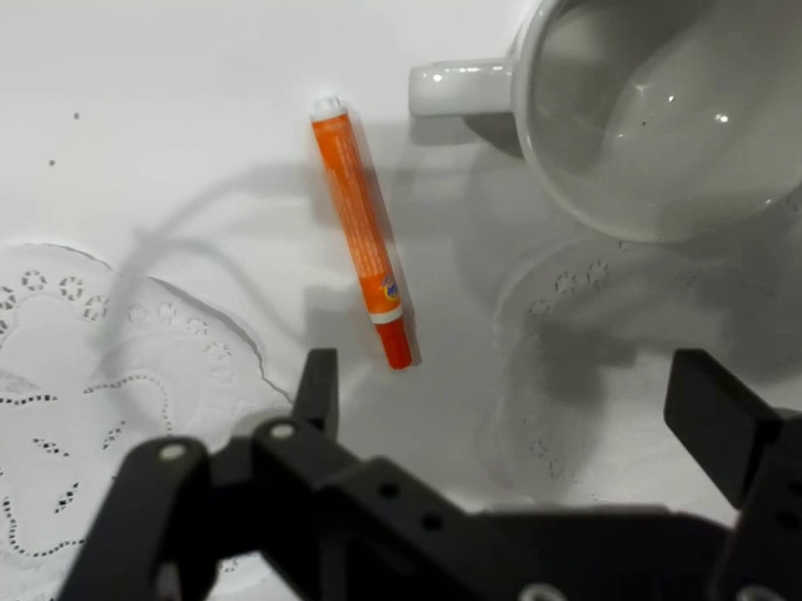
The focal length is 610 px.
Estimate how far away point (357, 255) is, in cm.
28.5
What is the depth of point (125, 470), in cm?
10.2
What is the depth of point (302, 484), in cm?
10.0
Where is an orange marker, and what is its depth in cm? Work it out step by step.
Pixel: (360, 233)
Endpoints: (323, 98), (400, 368)
Span in pixels = √((400 - 323)² + (368 - 98)²) = 281 px
Actual span ≈ 13.4 cm
Distance = focal length × actual span / span in pixels = 610 × 13.4 / 281 = 29.1 cm
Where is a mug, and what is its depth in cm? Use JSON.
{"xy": [682, 117], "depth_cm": 24.9}
